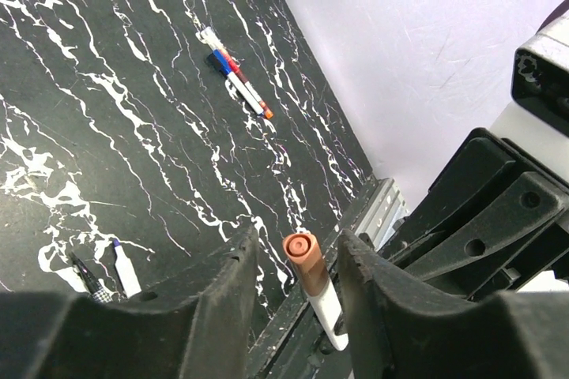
**From this vantage point, how far off is the orange-brown cap near 299,242 in cm?**
about 11.9 centimeters

**Any idea how wide the orange-brown cap near 299,242 is in cm?**
about 1.1 centimeters

